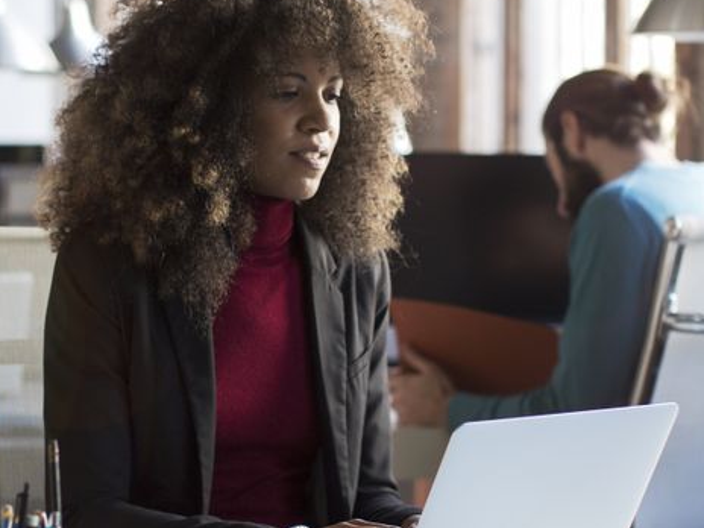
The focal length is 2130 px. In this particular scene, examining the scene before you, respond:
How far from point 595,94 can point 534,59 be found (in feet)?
8.52

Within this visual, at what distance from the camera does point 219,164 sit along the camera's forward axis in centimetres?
265

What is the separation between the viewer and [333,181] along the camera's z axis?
2.81 m

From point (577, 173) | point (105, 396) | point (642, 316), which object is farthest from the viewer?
point (577, 173)

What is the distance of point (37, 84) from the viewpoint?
10.2 meters

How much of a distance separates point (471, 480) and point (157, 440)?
0.59m

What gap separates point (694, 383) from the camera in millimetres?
3542

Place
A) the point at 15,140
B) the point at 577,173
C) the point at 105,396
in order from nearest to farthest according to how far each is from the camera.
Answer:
the point at 105,396, the point at 577,173, the point at 15,140

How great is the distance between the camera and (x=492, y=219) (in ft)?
16.3

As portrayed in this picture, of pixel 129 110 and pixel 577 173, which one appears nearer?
pixel 129 110

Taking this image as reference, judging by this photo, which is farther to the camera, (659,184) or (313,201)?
(659,184)

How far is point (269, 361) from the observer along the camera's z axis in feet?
8.81

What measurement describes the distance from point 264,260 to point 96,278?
0.24 metres

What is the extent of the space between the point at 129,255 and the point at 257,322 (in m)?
0.19

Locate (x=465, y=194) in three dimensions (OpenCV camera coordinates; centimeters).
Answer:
(26, -16, 497)

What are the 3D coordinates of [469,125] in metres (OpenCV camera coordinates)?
(0.39, -0.46, 7.17)

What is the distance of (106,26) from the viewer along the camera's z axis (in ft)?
9.85

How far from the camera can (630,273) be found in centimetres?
369

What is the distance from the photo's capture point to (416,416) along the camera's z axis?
4.16 m

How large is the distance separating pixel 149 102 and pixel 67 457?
0.48 meters

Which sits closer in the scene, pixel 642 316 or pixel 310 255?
pixel 310 255

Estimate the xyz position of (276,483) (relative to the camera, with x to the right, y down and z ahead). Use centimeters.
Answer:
(-9, 28, 268)

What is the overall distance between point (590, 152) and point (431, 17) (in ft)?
10.1
